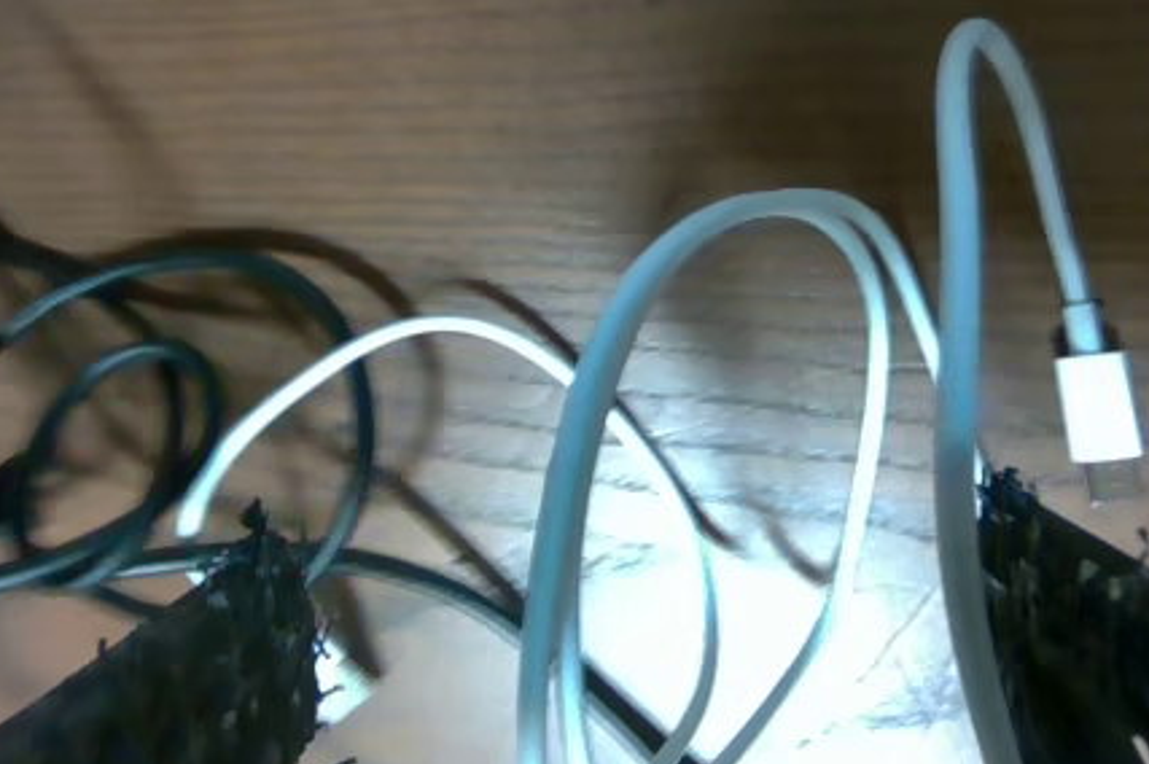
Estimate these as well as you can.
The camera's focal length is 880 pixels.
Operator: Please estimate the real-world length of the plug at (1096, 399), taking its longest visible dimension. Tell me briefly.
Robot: The span of the plug at (1096, 399) along its longest direction is 3.3 cm.
